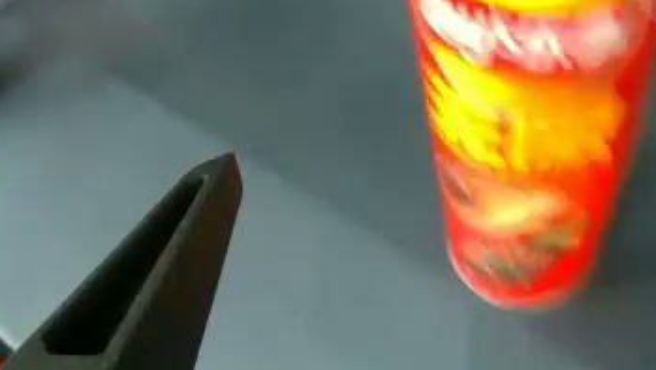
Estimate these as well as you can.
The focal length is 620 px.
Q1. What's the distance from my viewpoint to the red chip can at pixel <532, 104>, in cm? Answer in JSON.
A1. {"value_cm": 14.1}

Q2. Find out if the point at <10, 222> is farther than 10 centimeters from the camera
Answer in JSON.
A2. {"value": true}

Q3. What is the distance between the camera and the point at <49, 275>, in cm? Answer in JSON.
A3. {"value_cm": 31.9}

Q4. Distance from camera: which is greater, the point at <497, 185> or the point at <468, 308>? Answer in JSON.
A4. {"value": "point at <468, 308>"}

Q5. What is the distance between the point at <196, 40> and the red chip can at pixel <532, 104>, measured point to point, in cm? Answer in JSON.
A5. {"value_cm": 28.4}

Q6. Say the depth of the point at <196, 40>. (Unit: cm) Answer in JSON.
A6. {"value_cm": 38.9}

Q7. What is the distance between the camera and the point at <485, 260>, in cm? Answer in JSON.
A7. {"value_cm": 22.7}

